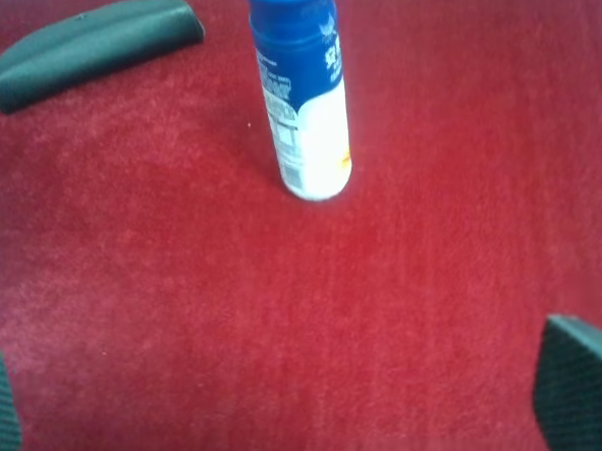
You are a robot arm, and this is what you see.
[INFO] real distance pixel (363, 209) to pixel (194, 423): 18 cm.
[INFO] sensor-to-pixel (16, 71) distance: 51 cm.
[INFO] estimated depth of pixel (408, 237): 42 cm.
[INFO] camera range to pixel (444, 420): 36 cm.
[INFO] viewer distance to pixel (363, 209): 44 cm.
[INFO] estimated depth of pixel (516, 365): 37 cm.
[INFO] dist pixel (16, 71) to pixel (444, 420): 42 cm.
